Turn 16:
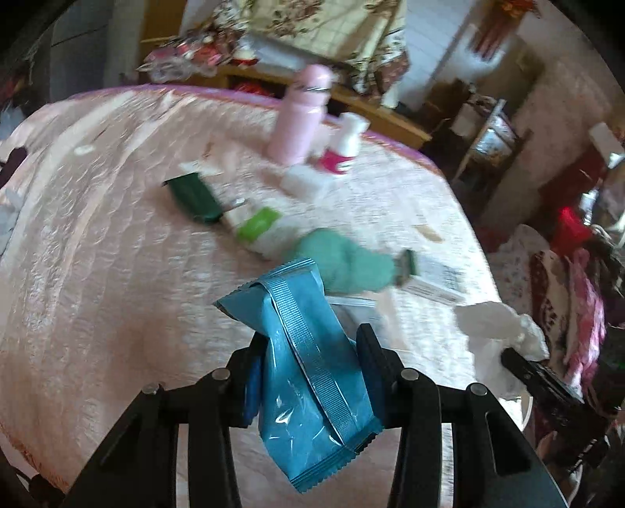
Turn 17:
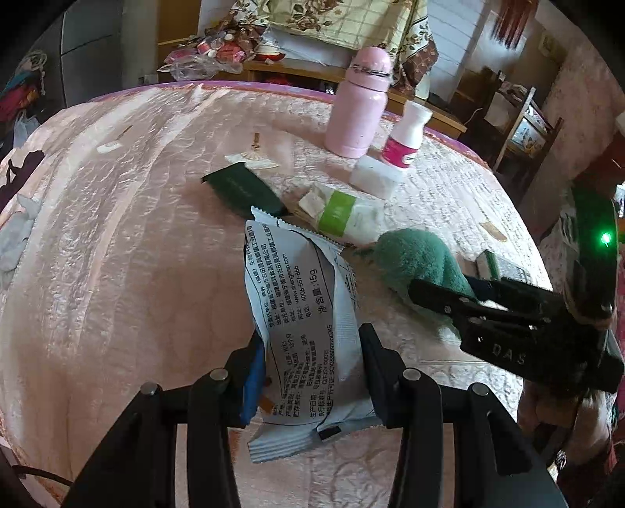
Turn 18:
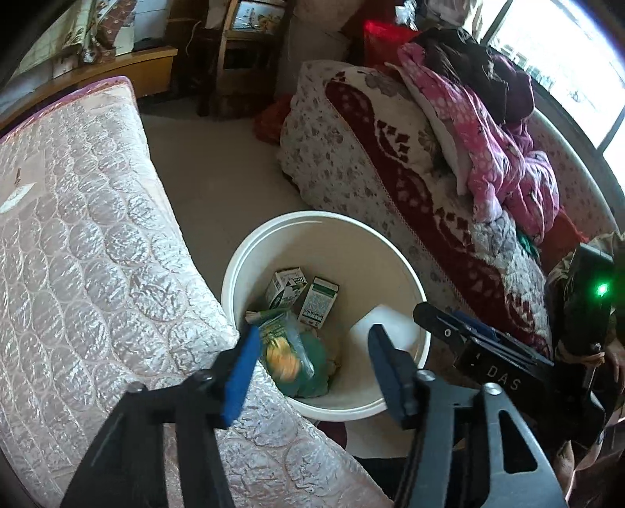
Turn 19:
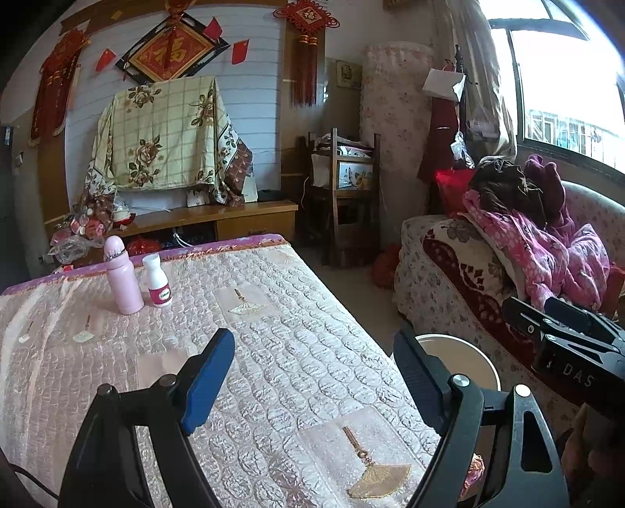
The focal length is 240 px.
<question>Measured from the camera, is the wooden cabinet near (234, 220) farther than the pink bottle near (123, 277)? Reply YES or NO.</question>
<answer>YES</answer>
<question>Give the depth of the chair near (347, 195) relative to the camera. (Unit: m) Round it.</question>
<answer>1.51</answer>
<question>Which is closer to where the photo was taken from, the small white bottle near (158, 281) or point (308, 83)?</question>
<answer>small white bottle near (158, 281)</answer>
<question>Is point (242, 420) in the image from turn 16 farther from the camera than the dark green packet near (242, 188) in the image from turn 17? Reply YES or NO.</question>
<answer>NO</answer>
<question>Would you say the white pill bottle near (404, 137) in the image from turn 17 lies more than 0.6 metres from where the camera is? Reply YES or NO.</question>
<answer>NO</answer>
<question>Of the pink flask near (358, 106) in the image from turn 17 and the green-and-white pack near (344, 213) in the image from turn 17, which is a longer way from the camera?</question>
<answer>pink flask</answer>
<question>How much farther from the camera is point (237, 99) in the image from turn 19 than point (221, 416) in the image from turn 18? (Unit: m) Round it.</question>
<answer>1.30</answer>
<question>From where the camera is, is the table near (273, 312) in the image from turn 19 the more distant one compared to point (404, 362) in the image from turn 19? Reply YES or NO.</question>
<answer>YES</answer>
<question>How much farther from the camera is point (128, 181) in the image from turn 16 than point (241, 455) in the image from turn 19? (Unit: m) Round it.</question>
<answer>0.04</answer>
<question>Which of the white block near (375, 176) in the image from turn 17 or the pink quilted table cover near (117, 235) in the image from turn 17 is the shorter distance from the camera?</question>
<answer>pink quilted table cover</answer>
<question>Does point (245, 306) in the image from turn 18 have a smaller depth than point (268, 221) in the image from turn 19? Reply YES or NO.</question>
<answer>YES</answer>
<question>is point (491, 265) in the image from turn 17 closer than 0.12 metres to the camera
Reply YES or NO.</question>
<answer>NO</answer>
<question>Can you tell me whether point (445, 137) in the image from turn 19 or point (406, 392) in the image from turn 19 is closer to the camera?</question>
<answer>point (406, 392) in the image from turn 19</answer>
